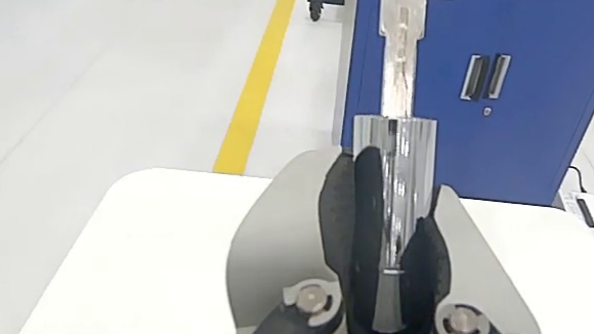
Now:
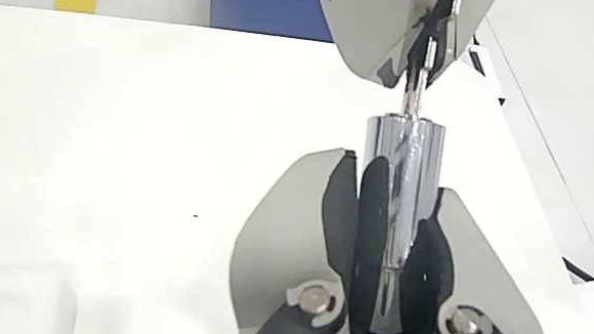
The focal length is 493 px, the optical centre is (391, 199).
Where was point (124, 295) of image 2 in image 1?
out of view
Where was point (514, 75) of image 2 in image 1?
out of view
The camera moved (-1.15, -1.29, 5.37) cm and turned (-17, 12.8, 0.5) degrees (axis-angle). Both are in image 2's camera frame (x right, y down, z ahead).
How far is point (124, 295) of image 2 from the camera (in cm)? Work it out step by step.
Same point in image 1: out of view, so can't triangulate
Estimated depth ≈ 33.9 cm
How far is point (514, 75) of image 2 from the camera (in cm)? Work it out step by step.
Same point in image 1: out of view, so can't triangulate
Estimated depth ≈ 177.8 cm
